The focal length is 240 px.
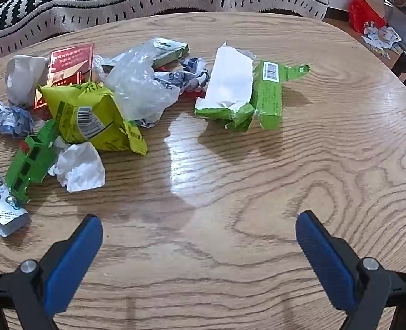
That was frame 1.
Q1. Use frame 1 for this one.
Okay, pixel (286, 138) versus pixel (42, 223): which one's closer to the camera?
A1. pixel (42, 223)

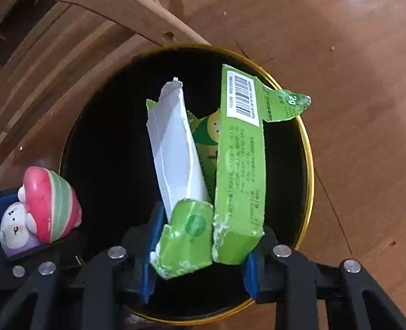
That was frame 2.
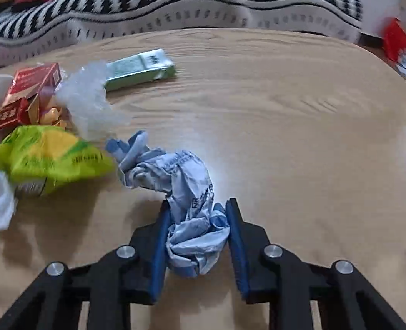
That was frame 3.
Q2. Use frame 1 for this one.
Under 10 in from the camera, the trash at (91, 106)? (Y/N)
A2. Y

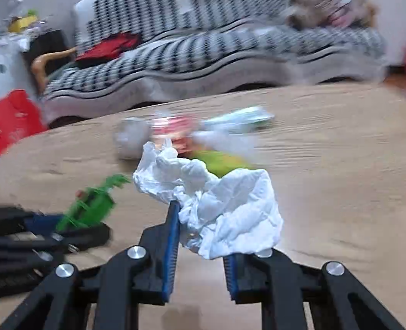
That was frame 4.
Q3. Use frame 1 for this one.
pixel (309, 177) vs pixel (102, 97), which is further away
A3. pixel (309, 177)

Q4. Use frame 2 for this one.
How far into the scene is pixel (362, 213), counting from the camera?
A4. 13 in

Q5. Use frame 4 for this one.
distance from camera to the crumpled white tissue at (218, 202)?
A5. 4 in

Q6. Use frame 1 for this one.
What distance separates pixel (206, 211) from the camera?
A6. 7 in

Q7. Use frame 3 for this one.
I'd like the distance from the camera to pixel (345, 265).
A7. 3 in

